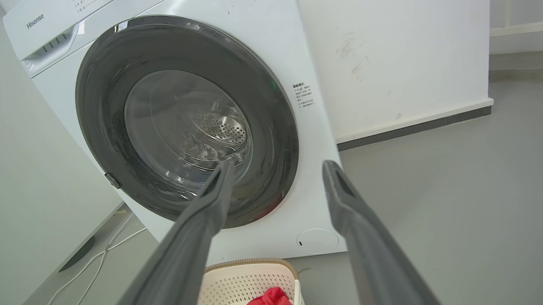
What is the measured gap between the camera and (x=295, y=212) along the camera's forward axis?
0.575 metres

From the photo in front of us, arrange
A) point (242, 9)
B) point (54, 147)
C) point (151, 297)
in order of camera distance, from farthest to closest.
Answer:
point (54, 147)
point (242, 9)
point (151, 297)

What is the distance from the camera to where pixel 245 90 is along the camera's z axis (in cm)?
40.3

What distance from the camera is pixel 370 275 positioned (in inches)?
2.45

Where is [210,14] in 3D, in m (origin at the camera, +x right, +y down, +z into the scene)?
(-0.104, -0.232, 0.377)

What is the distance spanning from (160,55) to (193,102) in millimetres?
122

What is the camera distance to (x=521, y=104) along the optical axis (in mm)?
917

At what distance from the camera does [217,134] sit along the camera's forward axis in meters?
0.545

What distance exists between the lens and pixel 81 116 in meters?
0.477

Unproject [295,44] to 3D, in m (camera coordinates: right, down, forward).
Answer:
(0.039, -0.183, 0.382)

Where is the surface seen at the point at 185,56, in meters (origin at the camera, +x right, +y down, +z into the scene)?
(-0.149, -0.167, 0.391)

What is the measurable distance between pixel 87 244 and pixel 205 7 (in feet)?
4.642

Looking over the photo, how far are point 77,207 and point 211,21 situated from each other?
127.3cm

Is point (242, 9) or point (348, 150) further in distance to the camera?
point (348, 150)

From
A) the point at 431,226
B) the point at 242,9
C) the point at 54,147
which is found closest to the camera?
the point at 242,9

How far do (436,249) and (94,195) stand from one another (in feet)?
5.119

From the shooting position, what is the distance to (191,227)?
77mm

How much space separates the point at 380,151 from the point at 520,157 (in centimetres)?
46.0

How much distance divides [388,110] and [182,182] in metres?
0.895

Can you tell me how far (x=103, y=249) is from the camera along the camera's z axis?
1.145 m

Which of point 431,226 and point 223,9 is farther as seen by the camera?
point 431,226

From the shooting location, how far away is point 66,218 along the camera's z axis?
107.1 cm
